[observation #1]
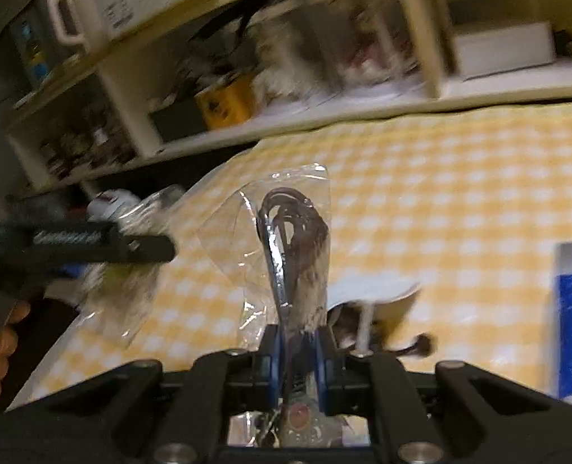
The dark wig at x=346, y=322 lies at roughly 0.322 m from the camera.
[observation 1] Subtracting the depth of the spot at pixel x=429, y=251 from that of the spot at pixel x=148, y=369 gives -0.313 m.
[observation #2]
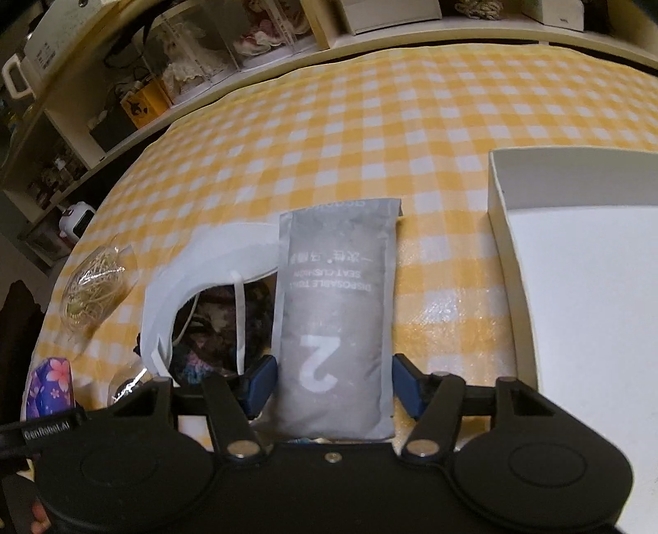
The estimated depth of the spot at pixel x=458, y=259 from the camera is 0.180 m.
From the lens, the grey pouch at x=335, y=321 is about 0.157 m away.
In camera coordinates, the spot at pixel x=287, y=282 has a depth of 0.173 m.
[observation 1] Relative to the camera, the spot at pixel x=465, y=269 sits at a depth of 0.364 m.
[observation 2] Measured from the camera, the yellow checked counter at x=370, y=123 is 0.269 m away.
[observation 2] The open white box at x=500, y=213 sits 0.142 m from the camera.
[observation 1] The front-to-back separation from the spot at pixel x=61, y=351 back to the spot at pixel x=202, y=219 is 0.138 m.
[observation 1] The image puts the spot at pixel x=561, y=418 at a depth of 0.056 m.
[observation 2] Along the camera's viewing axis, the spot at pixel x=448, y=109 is 0.249 m out.
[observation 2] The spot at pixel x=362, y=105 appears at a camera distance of 0.290 m.
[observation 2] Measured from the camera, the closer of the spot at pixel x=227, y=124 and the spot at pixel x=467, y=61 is the spot at pixel x=467, y=61.
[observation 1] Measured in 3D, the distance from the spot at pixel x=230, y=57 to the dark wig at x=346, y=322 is 0.669 m.
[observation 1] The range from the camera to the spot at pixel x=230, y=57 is 0.805 m.
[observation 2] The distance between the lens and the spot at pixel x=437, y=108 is 0.254 m.
